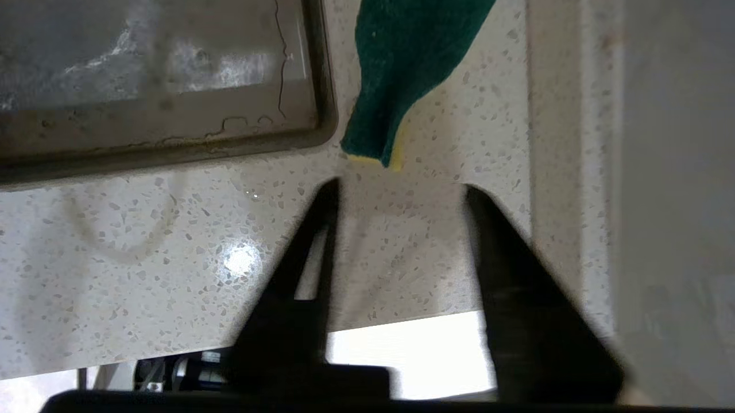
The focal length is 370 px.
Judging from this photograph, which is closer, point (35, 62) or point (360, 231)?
point (360, 231)

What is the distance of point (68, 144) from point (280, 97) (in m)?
0.220

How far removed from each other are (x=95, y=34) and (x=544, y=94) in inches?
16.27

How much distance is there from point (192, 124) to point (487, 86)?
0.311m

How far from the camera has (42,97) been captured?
0.363 m

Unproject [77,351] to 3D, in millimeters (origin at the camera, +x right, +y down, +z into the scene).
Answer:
(-158, 78, 199)

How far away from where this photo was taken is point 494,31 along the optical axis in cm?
18.7

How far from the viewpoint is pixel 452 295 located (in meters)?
0.212

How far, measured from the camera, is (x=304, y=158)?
0.193 m

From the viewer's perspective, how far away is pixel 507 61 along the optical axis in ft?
0.628

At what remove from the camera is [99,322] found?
7.77 inches

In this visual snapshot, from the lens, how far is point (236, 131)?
38.9 centimetres

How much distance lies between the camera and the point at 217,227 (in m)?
0.195

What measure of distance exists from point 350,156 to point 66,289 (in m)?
0.165

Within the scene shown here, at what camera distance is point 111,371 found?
202 millimetres

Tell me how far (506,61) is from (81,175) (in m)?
0.225

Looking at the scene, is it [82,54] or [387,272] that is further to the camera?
[82,54]

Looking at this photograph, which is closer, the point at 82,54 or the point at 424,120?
the point at 424,120

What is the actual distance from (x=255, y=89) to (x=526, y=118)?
0.939 feet

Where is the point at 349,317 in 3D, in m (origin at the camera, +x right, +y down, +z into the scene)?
(-0.011, 0.062, 0.209)

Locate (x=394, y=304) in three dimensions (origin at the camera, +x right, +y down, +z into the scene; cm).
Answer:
(1.5, 5.5, 21.0)
